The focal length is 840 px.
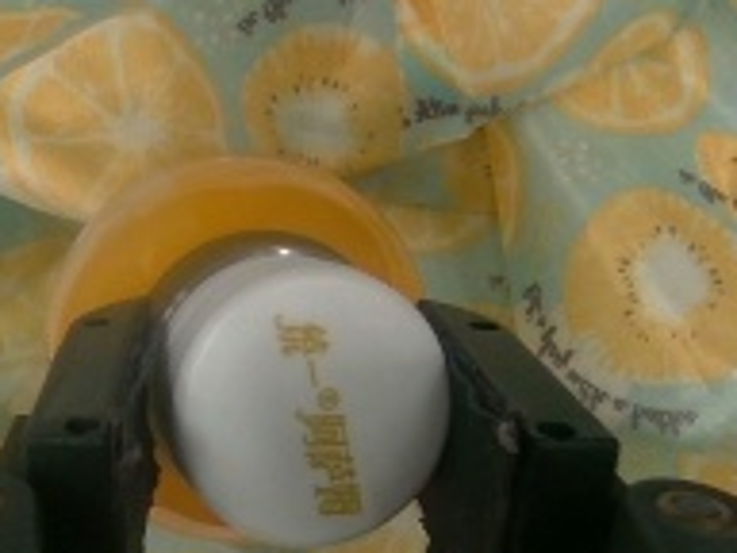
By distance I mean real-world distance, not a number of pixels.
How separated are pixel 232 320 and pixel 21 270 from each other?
146 mm

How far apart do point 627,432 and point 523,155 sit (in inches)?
2.81

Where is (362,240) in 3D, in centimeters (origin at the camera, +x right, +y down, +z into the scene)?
(-0.2, -0.6, 14.1)

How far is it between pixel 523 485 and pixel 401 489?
0.017 metres

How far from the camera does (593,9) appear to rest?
20.7 cm

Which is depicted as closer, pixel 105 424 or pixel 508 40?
pixel 105 424

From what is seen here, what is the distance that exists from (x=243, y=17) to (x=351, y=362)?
0.107 m

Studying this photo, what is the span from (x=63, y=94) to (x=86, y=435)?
0.335ft

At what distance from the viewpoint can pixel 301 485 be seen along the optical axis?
0.088 metres

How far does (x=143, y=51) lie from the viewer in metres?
0.161

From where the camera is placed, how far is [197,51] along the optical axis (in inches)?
6.57

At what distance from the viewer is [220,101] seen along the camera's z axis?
0.556ft

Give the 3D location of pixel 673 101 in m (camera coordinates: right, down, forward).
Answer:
(0.074, -0.043, 0.231)

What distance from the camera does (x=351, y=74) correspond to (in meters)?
0.193

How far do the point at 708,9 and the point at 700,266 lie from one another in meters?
0.064

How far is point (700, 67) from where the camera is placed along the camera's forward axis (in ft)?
0.771

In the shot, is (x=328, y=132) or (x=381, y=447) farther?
(x=328, y=132)

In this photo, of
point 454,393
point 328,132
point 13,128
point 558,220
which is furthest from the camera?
point 558,220

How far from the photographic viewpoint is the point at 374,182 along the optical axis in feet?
0.777

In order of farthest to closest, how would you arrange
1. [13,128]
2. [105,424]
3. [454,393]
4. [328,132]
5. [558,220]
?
[558,220] → [328,132] → [13,128] → [454,393] → [105,424]

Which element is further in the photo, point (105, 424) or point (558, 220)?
point (558, 220)

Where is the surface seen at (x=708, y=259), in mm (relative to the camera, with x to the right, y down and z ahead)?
(76, -3, 212)

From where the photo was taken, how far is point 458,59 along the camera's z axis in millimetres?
200
